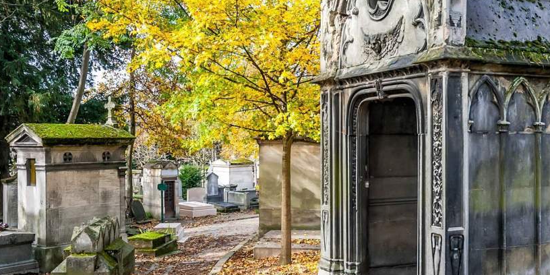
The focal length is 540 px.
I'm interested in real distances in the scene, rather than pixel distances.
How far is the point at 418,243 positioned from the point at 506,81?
5.69 ft

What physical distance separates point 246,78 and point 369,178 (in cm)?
453

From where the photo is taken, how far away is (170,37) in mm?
9576

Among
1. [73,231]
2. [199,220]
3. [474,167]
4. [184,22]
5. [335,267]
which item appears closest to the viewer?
[474,167]

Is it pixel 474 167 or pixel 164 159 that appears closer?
pixel 474 167

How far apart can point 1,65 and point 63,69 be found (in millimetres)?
2333

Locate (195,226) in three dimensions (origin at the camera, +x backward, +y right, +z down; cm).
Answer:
(-2071, -299, 337)

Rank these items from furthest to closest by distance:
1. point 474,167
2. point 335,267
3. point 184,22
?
1. point 184,22
2. point 335,267
3. point 474,167

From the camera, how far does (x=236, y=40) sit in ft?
30.0

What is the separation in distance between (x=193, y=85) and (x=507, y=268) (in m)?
7.85

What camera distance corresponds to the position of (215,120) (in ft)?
36.1

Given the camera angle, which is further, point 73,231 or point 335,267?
point 73,231

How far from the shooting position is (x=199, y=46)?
9305 millimetres

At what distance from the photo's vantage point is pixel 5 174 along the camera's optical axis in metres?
20.0

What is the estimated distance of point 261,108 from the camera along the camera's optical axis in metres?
11.5

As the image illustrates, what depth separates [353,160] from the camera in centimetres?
617

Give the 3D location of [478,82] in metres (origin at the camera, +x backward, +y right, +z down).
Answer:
(-4.78, 1.84, -0.50)

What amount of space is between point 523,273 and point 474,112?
5.40 ft

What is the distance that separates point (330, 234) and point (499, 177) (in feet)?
7.25

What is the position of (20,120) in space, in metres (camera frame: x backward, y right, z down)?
(-19.72, -8.92, -0.58)

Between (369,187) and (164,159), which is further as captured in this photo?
(164,159)

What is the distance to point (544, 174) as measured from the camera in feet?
16.7

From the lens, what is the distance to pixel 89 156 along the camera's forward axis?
533 inches
